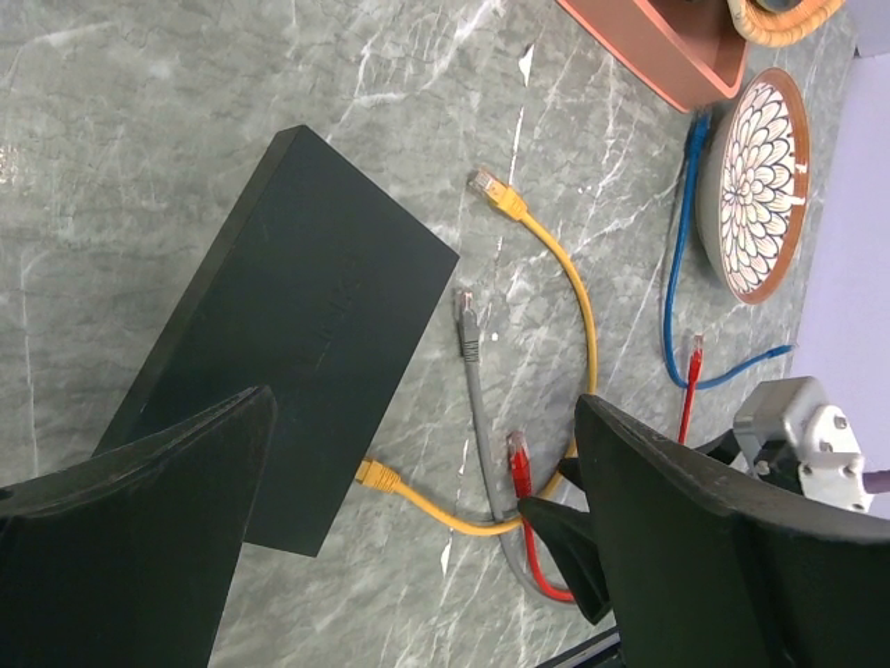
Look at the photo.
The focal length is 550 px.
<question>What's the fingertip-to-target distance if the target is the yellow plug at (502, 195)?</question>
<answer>189 mm</answer>
